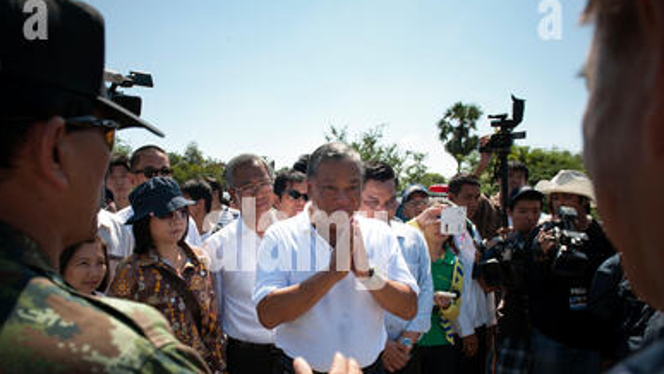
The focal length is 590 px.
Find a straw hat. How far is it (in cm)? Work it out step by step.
Location: (568, 184)
Endpoints: (537, 184), (592, 186)
Span in the image = sqrt((592 - 537)^2 + (186 - 184)^2) = 55 px
Actual span: about 28.6 cm
Distance = focal length * actual span / span in the image = 590 * 28.6 / 55 = 306.8 cm
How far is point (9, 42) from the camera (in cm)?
100.6
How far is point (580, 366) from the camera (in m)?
2.69
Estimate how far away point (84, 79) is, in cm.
107.7
